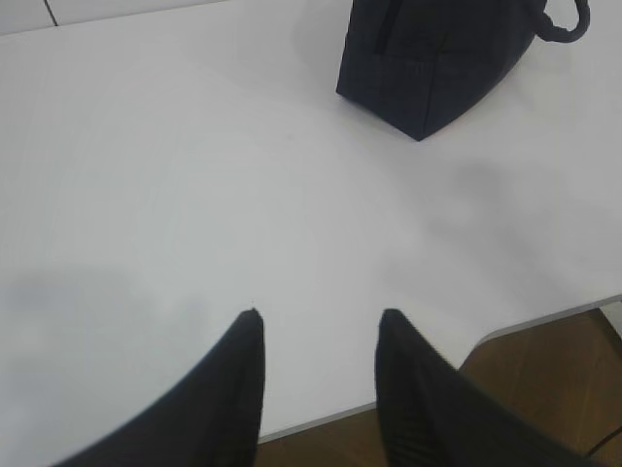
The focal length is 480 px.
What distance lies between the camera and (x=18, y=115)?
55.2 centimetres

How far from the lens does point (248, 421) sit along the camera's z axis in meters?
0.096

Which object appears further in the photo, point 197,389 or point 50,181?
point 50,181

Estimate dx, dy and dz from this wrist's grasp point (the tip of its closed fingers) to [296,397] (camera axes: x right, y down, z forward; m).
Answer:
(-0.013, 0.094, 0.227)

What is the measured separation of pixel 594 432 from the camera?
3.345 feet

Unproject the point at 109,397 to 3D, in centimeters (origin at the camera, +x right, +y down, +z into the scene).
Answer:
(-14.7, 13.1, 35.2)

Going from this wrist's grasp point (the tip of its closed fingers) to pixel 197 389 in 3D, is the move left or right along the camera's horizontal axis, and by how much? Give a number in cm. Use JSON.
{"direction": "left", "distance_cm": 2.2}

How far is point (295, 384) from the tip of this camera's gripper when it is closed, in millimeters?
249

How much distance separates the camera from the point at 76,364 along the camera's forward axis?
0.368 metres

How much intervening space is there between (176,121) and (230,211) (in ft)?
0.496

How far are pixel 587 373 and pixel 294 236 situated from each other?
0.978m

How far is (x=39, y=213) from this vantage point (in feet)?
1.511

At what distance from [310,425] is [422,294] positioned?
13.7 cm

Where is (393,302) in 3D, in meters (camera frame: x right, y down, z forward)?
(0.067, 0.069, 0.392)

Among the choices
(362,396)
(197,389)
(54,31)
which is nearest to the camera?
(197,389)

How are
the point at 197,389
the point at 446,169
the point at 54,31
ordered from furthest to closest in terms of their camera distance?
the point at 54,31 → the point at 446,169 → the point at 197,389

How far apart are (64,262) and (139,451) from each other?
0.411 meters

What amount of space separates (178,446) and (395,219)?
0.392m

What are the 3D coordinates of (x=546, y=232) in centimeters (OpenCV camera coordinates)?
(21.1, 1.3, 43.0)

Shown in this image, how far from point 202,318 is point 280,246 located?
9.2 centimetres

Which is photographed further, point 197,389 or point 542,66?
point 542,66

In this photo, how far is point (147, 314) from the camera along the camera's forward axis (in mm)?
392

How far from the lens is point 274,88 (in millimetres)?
570

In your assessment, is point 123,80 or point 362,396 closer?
point 362,396

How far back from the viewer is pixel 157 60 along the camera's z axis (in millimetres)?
610

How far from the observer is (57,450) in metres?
0.330

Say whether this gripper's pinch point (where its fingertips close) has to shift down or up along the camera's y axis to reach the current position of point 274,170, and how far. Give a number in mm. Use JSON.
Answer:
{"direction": "up", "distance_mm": 83}
